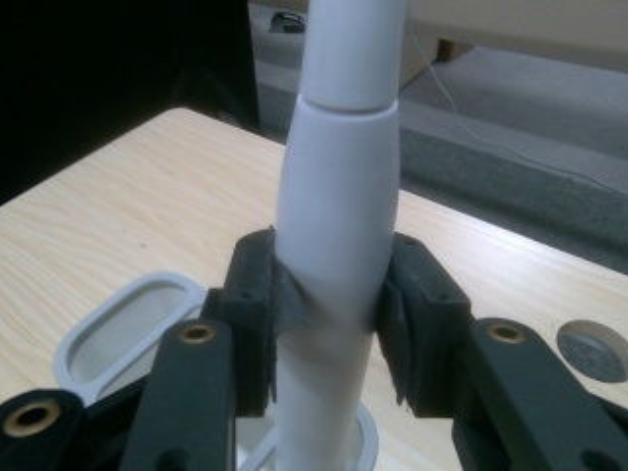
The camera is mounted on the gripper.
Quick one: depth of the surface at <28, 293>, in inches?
Close to 14.4 inches.
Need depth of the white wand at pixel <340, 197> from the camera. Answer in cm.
Its depth is about 8.0 centimeters.
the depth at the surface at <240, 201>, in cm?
Around 44.3 centimeters.
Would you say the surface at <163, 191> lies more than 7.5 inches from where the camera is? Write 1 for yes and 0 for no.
1
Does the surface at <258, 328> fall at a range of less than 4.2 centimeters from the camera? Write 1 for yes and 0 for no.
0
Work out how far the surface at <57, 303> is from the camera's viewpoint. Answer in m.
Roughly 0.357 meters.
